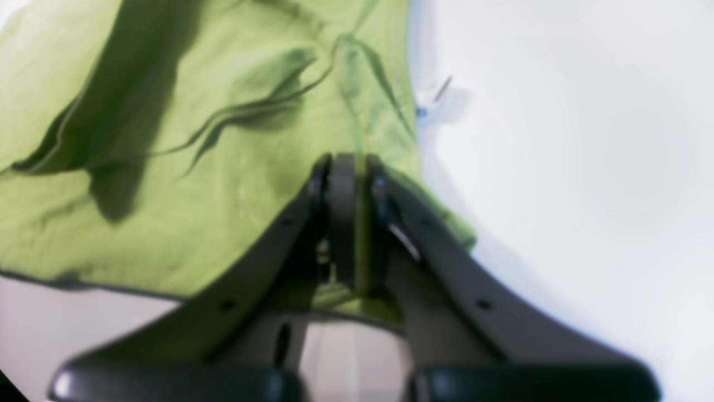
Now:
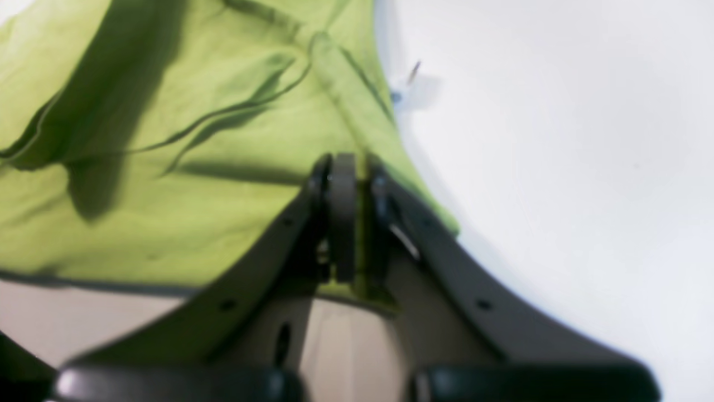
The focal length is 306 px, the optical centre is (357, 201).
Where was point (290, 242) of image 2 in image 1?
on the gripper
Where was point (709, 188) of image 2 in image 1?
out of view
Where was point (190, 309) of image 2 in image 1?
on the gripper
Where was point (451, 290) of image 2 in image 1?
on the gripper
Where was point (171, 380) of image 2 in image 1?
on the gripper
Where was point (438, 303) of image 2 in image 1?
on the gripper
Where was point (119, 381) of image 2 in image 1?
on the gripper
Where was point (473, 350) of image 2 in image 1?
on the gripper
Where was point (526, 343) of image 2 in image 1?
on the gripper
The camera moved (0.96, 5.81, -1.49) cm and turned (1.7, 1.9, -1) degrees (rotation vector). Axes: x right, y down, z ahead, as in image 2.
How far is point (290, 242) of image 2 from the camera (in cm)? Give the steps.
In image 1: it moves with the camera, so can't triangulate
Estimated depth ≈ 7.7 cm
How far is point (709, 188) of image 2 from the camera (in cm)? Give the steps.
In image 1: out of view, so can't triangulate
Estimated depth ≈ 10.7 cm
